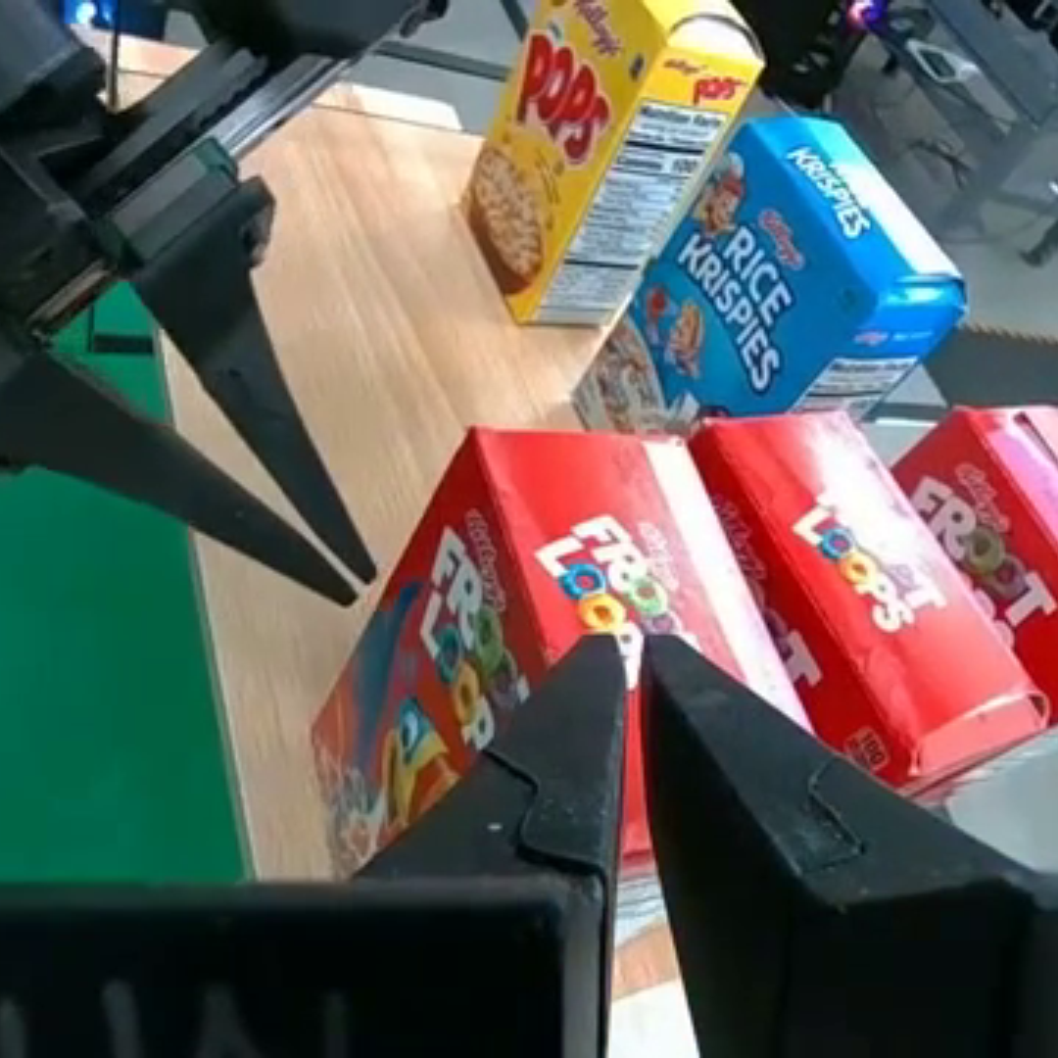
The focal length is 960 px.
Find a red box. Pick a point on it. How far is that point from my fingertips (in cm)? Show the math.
Where the fingertips would meet: at (648, 686), depth ≈ 10.9 cm
Red box: at (921, 695), depth ≈ 15.7 cm
Forward = object depth − fingertip depth = 15.7 − 10.9 = 4.8 cm
Right of the fingertips ≈ 5.0 cm
Down from the fingertips ≈ 1.0 cm
Total distance = √(forward² + right² + down²) = √(4.8² + 5.0² + 1.0²) = 7.0 cm
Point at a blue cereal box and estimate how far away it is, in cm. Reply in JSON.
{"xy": [794, 304], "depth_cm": 26.2}
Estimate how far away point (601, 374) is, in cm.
33.7
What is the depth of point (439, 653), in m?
0.168
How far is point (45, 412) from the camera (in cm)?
16.1
